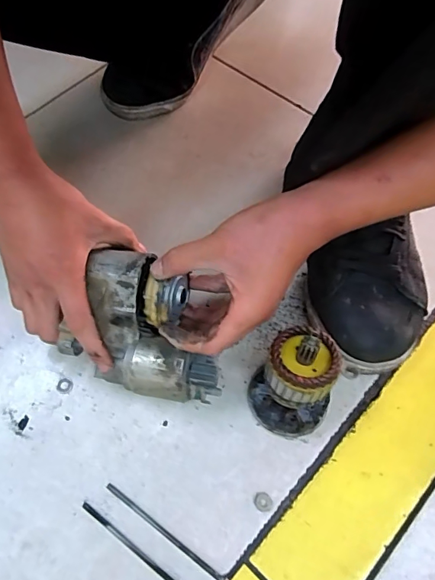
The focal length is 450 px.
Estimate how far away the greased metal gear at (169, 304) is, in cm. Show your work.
Edges: (151, 274), (151, 325)
Actual span ≈ 4.5 cm
Apparent span = 325 − 274 = 51 px
Distance = focal length × actual span ÷ apparent span = 450 × 4.5 ÷ 51 = 39.7 cm
